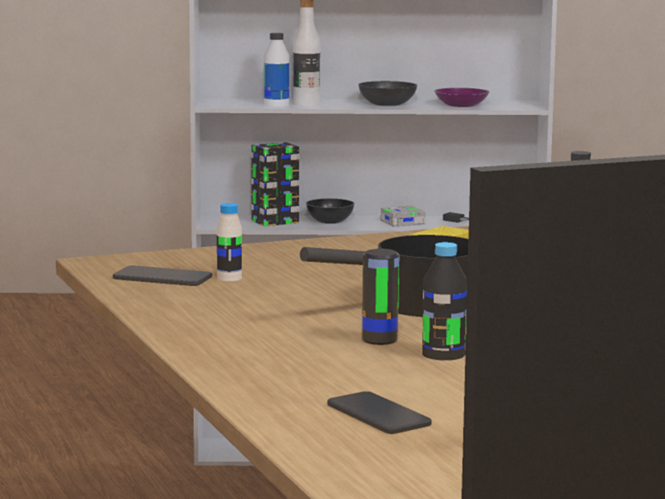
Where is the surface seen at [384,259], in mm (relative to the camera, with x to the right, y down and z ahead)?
(75, 15, 2433)

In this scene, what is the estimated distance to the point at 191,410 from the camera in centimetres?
423.6

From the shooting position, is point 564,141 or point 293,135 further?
point 564,141

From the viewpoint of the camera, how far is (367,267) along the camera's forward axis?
96.20 inches

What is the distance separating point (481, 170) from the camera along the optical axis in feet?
4.622

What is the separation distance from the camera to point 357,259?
257.4 cm

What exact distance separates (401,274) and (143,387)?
1.929 metres

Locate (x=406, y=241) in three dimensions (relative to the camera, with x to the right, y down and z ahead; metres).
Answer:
(0.120, -0.013, 2.749)

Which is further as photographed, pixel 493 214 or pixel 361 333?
pixel 361 333

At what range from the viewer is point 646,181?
57.89 inches

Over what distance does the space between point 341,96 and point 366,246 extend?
31.86 inches

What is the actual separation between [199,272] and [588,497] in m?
1.426

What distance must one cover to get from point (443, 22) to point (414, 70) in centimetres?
12.6

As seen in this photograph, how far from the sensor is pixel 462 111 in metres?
3.677

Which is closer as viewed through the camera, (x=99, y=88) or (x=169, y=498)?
(x=169, y=498)

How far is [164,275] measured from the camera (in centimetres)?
283.2

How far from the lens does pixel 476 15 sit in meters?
3.792

